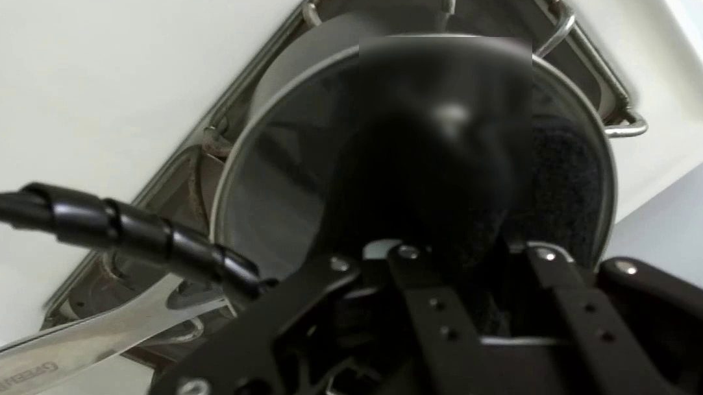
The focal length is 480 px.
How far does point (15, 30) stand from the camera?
0.270m

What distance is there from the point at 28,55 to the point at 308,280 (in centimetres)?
26.2

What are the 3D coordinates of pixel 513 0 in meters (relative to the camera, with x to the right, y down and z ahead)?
(0.100, -0.121, 0.288)

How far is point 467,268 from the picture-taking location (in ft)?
0.489

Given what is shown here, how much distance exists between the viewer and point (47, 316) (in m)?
0.389

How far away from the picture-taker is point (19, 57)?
0.279 metres

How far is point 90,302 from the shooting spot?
387 mm

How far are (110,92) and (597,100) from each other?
322 millimetres

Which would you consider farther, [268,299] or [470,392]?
[268,299]

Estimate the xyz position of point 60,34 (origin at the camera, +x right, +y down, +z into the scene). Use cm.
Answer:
(-16.6, -9.3, 27.4)

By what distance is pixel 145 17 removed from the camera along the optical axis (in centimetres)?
27.2

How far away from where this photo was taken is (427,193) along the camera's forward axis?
14.5 cm

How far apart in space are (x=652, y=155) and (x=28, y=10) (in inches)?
16.43

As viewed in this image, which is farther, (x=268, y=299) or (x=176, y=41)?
(x=176, y=41)

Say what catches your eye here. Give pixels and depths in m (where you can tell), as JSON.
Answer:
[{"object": "pot", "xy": [281, 71]}, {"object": "lid", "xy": [281, 191], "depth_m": 0.177}]

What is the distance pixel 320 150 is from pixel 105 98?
0.639 feet

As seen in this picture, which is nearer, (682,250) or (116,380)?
(682,250)

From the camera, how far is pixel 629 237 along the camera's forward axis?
0.392 metres
